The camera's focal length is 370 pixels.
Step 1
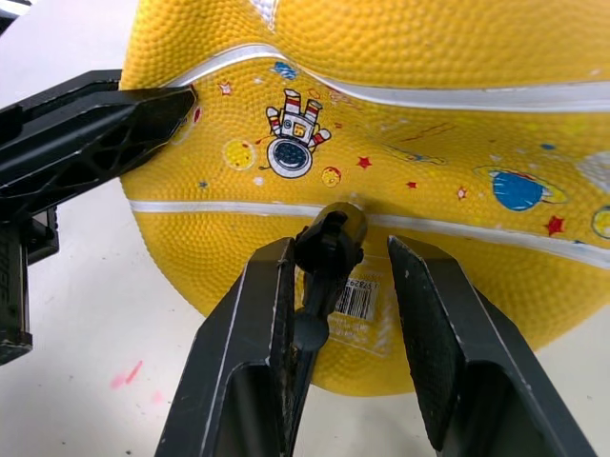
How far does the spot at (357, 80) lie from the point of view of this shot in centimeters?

8.0

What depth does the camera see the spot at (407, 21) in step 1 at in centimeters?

7.0

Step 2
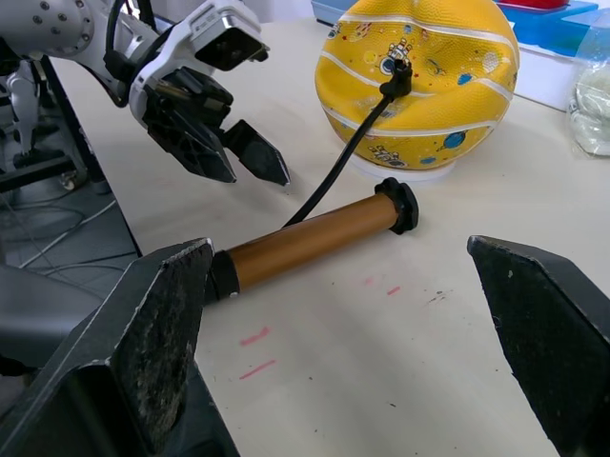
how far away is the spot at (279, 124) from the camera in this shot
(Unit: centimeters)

44.2

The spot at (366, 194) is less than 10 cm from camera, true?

No.

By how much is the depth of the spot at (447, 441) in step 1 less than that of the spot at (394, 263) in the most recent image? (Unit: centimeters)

21.1

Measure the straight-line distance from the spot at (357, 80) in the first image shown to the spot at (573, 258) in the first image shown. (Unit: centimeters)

6.8

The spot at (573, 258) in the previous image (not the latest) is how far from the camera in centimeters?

9.1

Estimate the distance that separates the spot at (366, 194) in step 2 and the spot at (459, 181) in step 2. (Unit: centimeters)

9.6

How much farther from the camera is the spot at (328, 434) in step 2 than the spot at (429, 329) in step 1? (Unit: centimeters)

11.4

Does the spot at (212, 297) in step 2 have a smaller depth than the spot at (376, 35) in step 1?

No.

